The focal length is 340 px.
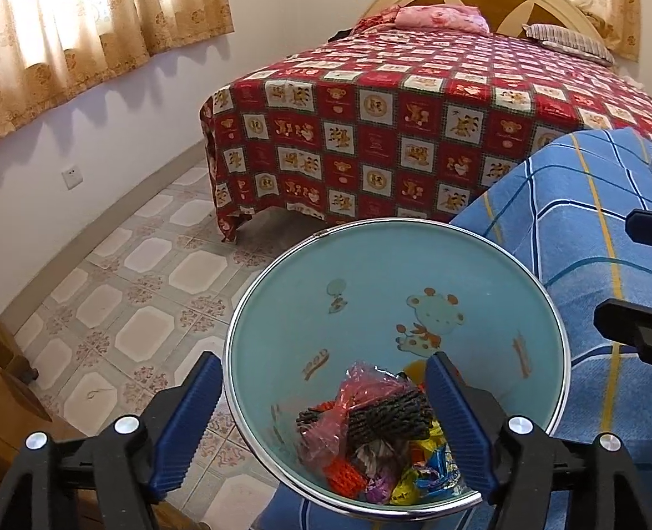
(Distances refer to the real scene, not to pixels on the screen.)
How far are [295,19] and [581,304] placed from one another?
2.93m

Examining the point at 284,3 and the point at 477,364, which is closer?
the point at 477,364

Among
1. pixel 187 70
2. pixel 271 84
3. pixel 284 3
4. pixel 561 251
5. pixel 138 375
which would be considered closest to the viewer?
pixel 561 251

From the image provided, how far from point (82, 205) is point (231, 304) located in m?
0.93

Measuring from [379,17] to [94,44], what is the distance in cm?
165.7

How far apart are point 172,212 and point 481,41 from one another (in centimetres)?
178.7

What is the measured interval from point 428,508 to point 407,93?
71.8 cm

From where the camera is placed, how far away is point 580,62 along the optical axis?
1219mm

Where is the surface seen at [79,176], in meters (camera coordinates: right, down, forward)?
(-1.092, -0.397, 1.196)

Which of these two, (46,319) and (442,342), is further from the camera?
(46,319)

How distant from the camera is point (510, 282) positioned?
0.759ft

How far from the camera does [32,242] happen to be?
1040 mm

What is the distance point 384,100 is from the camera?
67.9 centimetres

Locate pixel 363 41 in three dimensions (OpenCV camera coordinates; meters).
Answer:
(0.169, -0.990, 1.277)

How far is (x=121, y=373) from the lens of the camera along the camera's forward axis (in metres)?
0.86

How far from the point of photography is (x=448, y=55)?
3.015ft

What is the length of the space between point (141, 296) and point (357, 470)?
106.8 centimetres

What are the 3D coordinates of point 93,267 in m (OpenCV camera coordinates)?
(-1.008, 0.008, 1.239)

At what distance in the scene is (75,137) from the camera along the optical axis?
1.11m

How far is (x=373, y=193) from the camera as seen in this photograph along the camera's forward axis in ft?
2.84

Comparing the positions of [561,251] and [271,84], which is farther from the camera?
[271,84]

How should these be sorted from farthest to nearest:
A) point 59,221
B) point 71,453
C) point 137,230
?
point 137,230 → point 59,221 → point 71,453

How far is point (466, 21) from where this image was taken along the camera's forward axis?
1544 mm
